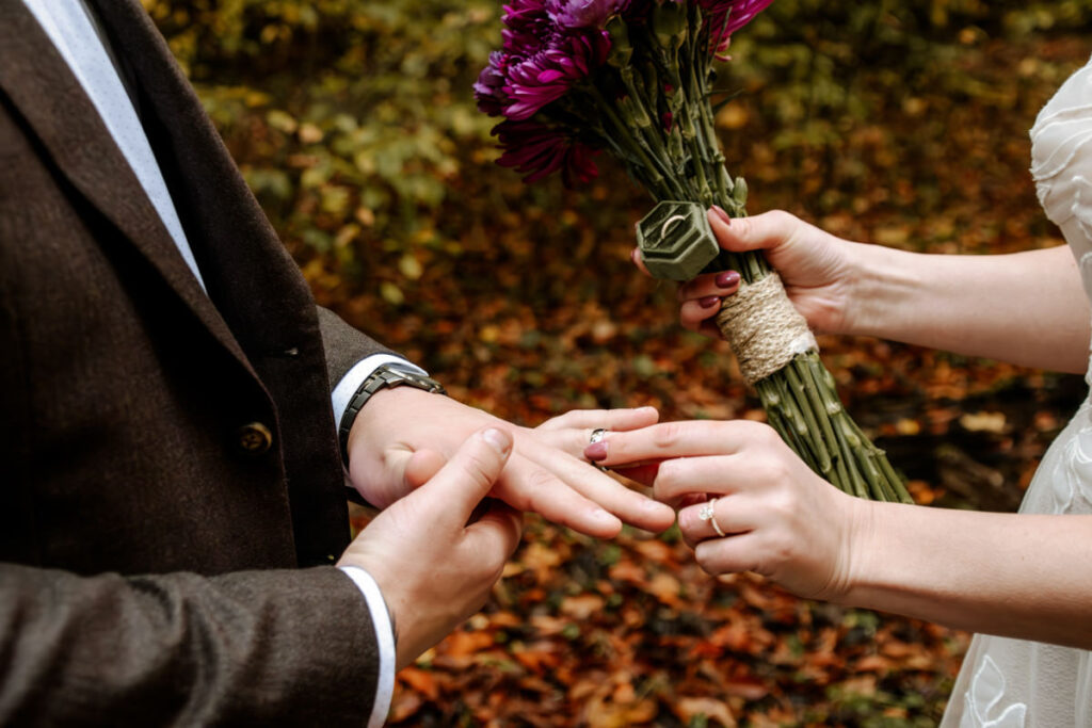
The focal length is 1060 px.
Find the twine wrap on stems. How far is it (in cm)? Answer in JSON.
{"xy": [764, 327], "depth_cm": 66.0}
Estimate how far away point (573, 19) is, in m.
0.578
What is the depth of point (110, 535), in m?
0.476
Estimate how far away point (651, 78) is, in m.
0.625
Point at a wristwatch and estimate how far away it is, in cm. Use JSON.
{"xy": [373, 387], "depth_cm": 65.4}
